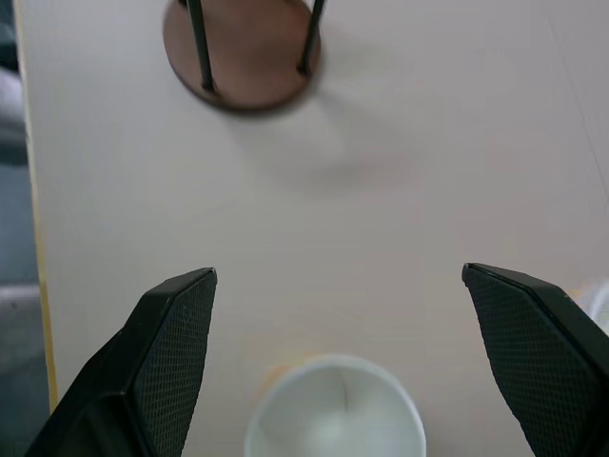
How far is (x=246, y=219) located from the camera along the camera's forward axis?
0.235m

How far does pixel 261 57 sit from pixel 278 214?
0.105 metres

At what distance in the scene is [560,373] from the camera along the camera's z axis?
65mm

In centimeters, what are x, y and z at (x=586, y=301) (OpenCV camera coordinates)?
(20.2, 5.1, 26.3)

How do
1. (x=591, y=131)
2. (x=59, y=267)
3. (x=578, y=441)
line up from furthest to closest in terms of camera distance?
1. (x=591, y=131)
2. (x=59, y=267)
3. (x=578, y=441)

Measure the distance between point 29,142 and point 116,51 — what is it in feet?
0.249

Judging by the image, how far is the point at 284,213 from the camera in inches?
9.47

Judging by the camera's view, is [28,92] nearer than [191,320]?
No

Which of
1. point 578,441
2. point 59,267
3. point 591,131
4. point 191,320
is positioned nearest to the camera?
point 578,441

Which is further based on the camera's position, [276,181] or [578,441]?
[276,181]

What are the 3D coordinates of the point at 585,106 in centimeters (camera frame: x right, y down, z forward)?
(22.2, -9.5, 28.9)

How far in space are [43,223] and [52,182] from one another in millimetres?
24

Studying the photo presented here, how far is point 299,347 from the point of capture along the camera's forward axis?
0.738 feet

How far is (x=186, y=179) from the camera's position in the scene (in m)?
0.231

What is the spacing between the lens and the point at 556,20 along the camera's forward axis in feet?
0.963

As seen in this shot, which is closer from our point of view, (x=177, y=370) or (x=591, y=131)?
(x=177, y=370)

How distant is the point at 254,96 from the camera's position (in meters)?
0.242

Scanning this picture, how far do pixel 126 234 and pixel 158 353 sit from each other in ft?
0.572

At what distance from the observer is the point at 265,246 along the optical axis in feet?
0.769

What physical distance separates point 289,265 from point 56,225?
0.138m

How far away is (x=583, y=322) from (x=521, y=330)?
12 millimetres

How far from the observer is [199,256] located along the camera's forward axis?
0.226m

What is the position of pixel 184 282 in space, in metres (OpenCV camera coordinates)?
(-0.027, 0.012, 0.086)
